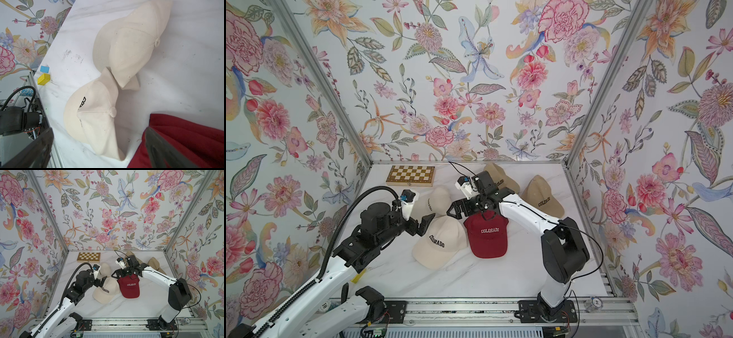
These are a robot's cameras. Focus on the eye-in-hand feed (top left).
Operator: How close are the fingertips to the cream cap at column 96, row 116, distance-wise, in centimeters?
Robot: The distance from the fingertips to the cream cap at column 96, row 116 is 6.1 cm.
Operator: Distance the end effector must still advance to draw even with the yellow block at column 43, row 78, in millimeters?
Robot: Counting only the direction the gripper points, the yellow block at column 43, row 78 is ahead of the jaw tips by 330 mm.
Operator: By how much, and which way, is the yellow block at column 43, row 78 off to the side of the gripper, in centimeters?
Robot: Seen from the wrist camera, the yellow block at column 43, row 78 is offset from the fingertips by 26.1 cm left.
